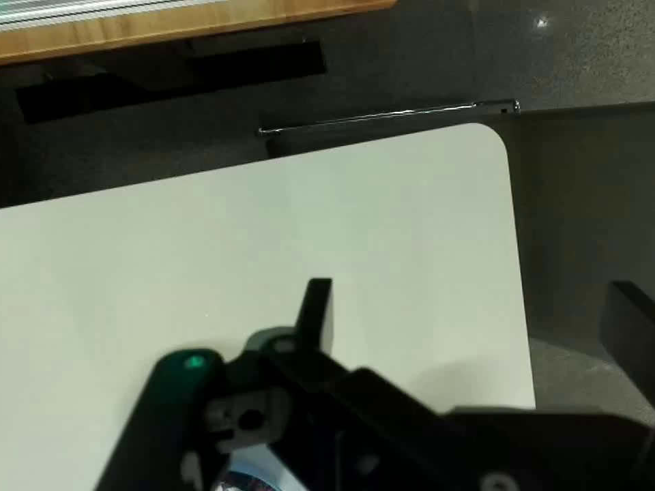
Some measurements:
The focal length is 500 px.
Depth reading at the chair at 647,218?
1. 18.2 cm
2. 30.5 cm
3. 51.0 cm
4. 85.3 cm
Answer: 4.
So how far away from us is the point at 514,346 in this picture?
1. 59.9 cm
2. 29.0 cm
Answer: 1.
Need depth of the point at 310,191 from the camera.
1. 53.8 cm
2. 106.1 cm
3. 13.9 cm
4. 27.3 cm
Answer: 1.
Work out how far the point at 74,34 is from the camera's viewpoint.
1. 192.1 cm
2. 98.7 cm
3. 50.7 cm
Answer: 3.
